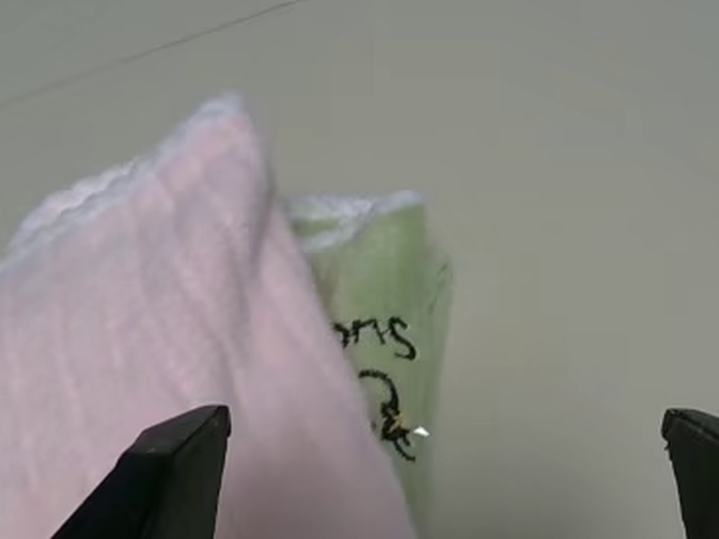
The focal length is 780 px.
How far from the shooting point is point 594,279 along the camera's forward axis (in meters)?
0.297

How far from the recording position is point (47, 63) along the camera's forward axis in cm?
43.7

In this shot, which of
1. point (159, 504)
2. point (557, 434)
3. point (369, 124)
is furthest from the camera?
point (369, 124)

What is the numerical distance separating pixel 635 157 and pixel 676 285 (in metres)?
0.066

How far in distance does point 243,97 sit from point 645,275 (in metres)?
0.212

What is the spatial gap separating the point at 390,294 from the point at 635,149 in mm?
147

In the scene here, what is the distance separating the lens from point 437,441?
0.875ft

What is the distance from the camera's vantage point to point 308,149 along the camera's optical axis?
364 millimetres

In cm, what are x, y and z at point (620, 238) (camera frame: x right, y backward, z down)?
(10.3, -30.6, -1.2)

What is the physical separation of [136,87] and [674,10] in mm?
270

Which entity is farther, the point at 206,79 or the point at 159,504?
the point at 206,79

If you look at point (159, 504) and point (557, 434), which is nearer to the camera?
point (159, 504)

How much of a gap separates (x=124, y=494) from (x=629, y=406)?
21.4 centimetres

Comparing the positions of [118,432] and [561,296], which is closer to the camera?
[118,432]

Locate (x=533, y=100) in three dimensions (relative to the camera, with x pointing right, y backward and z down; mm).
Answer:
(80, -360, -76)

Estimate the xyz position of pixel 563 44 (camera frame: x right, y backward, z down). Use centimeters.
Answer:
(9.7, -37.9, -10.6)

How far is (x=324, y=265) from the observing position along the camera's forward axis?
10.05 inches

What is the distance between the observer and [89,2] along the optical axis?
1.525 ft

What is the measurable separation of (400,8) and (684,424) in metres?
0.342

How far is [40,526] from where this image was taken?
0.178 metres

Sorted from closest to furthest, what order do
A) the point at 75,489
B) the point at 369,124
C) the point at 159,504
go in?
the point at 159,504, the point at 75,489, the point at 369,124

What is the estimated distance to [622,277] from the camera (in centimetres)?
29.5

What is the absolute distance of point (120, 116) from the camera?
40.1cm
